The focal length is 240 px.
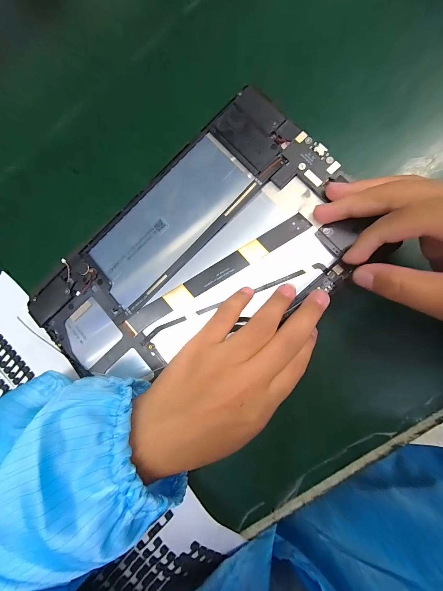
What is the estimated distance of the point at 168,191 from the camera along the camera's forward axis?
0.603 ft

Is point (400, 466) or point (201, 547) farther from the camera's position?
point (400, 466)

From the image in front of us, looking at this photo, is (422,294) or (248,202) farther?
(248,202)

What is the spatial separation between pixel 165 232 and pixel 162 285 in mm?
41

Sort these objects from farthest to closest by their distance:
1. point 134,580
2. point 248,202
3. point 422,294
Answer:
point 134,580 → point 248,202 → point 422,294

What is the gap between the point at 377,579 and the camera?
0.454ft

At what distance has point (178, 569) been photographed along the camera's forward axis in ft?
0.603

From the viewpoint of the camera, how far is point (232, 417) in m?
0.128

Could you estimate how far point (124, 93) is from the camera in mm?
483

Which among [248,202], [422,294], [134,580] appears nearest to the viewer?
[422,294]

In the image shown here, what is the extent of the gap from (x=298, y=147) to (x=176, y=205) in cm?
9.5

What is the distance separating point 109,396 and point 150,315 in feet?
0.199

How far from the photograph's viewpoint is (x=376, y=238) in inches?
5.12

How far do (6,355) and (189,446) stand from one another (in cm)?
20.6

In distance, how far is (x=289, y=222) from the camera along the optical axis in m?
0.167

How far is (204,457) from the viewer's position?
140mm

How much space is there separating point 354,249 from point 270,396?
0.098 m

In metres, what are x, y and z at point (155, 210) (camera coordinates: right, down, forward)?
(-0.051, -0.066, 0.184)

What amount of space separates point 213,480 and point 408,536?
13.7 centimetres

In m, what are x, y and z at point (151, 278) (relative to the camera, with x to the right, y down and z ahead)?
(-0.054, -0.013, 0.183)

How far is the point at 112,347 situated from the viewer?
0.183m

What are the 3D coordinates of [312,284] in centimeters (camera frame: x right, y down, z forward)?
(6.2, -0.8, 16.1)
